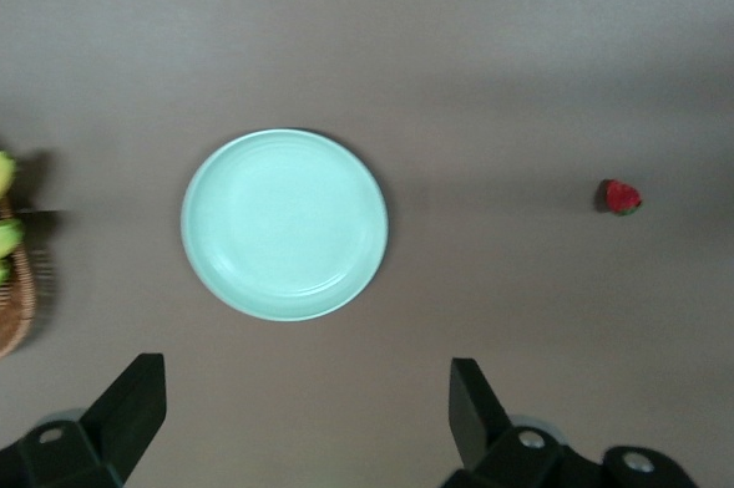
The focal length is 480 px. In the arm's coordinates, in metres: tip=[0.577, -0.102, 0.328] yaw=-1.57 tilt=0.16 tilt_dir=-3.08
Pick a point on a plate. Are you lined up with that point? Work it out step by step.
Plate: pixel (283, 220)
Spot straight below the gripper: (324, 183)
Offset right in the image ≈ -0.043 m
Offset up in the image ≈ -0.039 m
Image right, in the arm's axes = (cos(yaw), sin(yaw)) = (cos(-1.57), sin(-1.57)) = (0.001, -1.000)
Image up, in the arm's axes = (-sin(yaw), cos(yaw)) = (1.000, 0.001)
Move = offset right * image right + offset up * image up = -0.043 * (0.001, -1.000) + (-0.039) * (1.000, 0.001) = (-0.039, 0.043) m
Goal = tip + move = (0.577, -0.102) + (-0.039, 0.043) = (0.538, -0.059) m
Distance to move = sqrt((-0.039)^2 + 0.043^2) = 0.058 m
Lined up (within 0.02 m)? 0.058 >= 0.02, so no
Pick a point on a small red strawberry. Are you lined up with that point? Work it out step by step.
Small red strawberry: pixel (622, 197)
Spot straight below the gripper: (324, 183)
Offset right in the image ≈ 0.294 m
Offset up in the image ≈ -0.019 m
Image right, in the arm's axes = (cos(yaw), sin(yaw)) = (cos(-1.57), sin(-1.57)) = (0.001, -1.000)
Image up, in the arm's axes = (-sin(yaw), cos(yaw)) = (1.000, 0.001)
Move = offset right * image right + offset up * image up = 0.294 * (0.001, -1.000) + (-0.019) * (1.000, 0.001) = (-0.019, -0.294) m
Goal = tip + move = (0.577, -0.102) + (-0.019, -0.294) = (0.558, -0.396) m
Distance to move = sqrt((-0.019)^2 + (-0.294)^2) = 0.295 m
Lined up (within 0.02 m)? 0.295 >= 0.02, so no
